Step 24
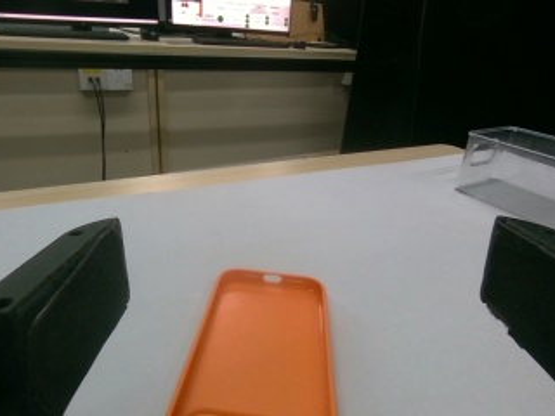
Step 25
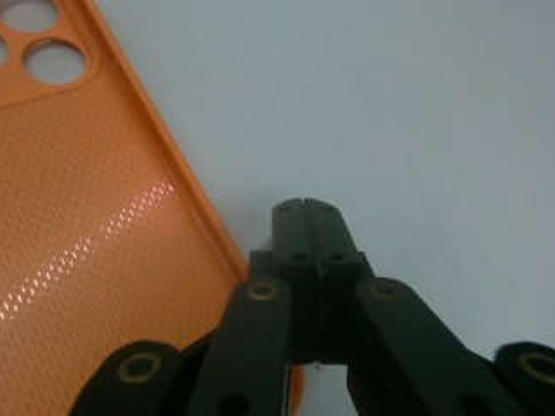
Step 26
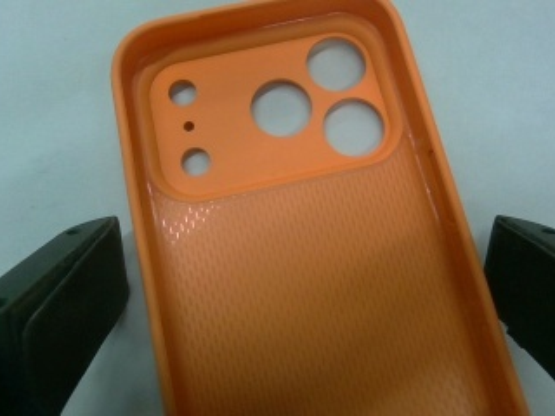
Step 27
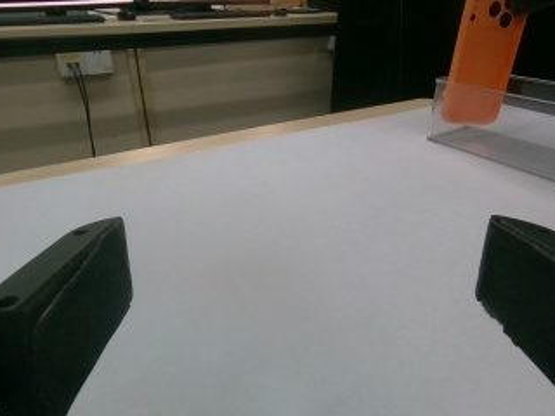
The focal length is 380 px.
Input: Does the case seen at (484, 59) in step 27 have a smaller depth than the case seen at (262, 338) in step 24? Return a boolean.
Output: False
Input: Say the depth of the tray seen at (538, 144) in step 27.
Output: 0.379m.
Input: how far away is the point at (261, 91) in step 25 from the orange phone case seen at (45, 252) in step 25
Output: 0.088m.
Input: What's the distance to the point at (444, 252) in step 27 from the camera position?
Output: 0.273m.
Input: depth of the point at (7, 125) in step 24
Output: 1.180m.
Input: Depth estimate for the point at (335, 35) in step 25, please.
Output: 0.160m.
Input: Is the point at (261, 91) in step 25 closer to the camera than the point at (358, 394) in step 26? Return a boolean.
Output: False
